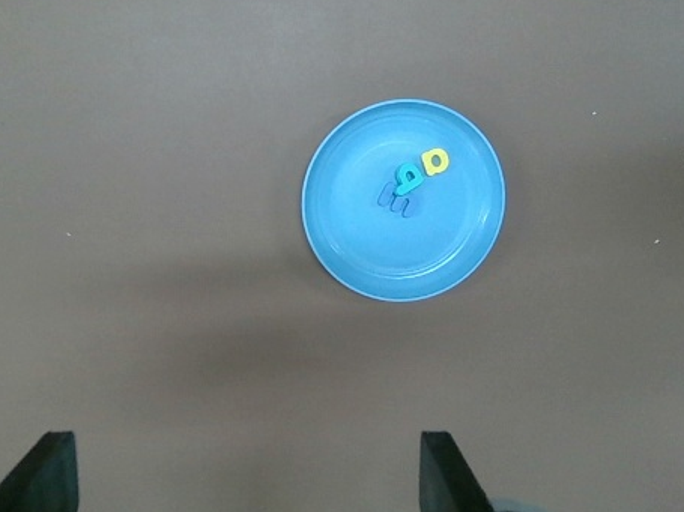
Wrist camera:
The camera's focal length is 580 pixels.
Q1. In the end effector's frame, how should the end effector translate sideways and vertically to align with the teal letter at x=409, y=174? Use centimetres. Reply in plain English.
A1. The sideways and vertical offset from the gripper's axis to the teal letter at x=409, y=174 is 13.0 centimetres right and 7.5 centimetres up.

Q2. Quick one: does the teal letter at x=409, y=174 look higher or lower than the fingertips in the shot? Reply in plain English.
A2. The teal letter at x=409, y=174 is higher in the shot.

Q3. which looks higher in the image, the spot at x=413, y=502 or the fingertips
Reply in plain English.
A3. In the image, the fingertips appear higher than the spot at x=413, y=502.

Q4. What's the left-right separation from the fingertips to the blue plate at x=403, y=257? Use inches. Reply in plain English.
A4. Lining my fingers up with the blue plate at x=403, y=257 takes a sideways move of 5.0 inches right.

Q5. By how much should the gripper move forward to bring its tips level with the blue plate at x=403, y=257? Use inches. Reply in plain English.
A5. The approach-axis offset between the TCP and the blue plate at x=403, y=257 is 16.7 inches.

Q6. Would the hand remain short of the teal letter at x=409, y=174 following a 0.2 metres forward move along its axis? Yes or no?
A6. Yes

